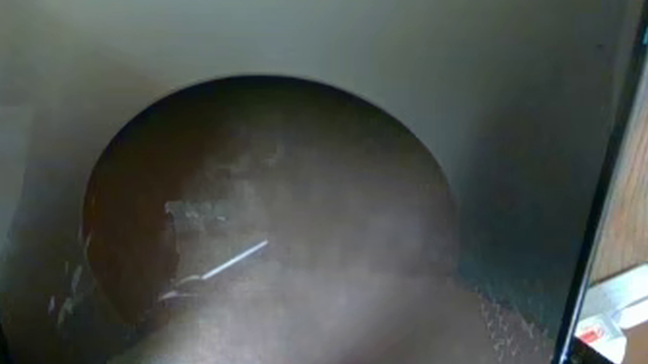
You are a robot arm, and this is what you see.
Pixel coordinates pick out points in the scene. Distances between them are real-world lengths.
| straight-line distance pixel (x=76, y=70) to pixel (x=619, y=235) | 499 mm |
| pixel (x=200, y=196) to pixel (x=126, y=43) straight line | 22 mm |
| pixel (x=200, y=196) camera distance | 81 mm |
